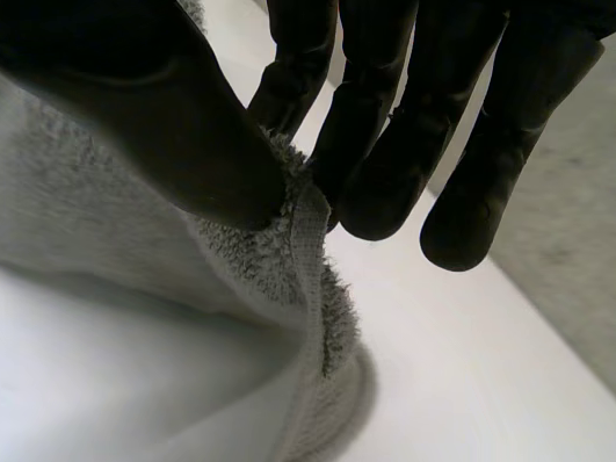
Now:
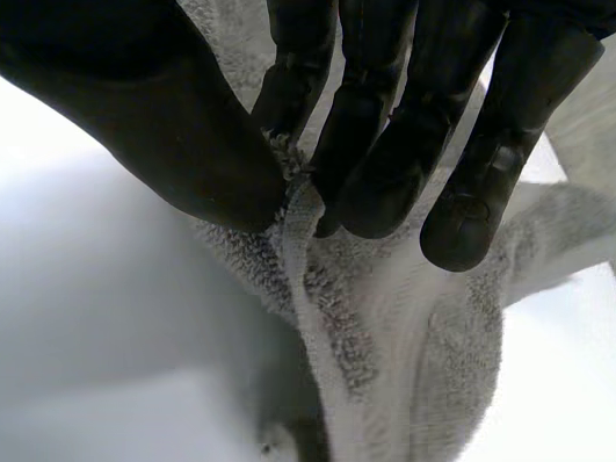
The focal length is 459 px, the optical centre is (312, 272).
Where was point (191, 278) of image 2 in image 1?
[135, 383]
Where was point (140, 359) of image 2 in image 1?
[111, 443]
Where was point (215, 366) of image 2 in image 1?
[162, 435]
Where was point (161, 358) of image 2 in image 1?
[125, 439]
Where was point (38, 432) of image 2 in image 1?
out of view
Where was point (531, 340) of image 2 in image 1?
[424, 354]
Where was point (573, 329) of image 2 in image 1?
[465, 334]
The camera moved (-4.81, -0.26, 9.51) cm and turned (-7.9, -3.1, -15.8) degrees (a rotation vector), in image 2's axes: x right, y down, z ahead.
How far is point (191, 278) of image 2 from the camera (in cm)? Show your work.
Match in image 1: (135, 383)
Lens distortion: small
Without the rotation = (135, 383) rotated by (7.9, 3.1, 15.8) degrees = (151, 270)
Shift in x = 151 − 191 = -40 px
Pixels from centre = 151 − 312 = -161 px
Depth = (focal length × move right − pixels from centre × move ahead) ÷ shift = (459 × (-4.81) − (-161) × 9.51) ÷ (-40) = (-2207.79 − (-1531.11)) ÷ (-40) = -676.68 ÷ (-40) = 16.9 cm
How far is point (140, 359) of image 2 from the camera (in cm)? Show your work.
Match in image 1: (111, 443)
Lens distortion: small
Without the rotation = (111, 443) rotated by (7.9, 3.1, 15.8) degrees = (117, 318)
Shift in y = 318 − 359 = -41 px
Pixels from centre = 318 − 272 = 46 px
Depth = (focal length × move down − pixels from centre × move ahead) ÷ shift = (459 × (-0.26) − 46 × 9.51) ÷ (-41) = (-119.34 − 437.46) ÷ (-41) = -556.8 ÷ (-41) = 13.6 cm
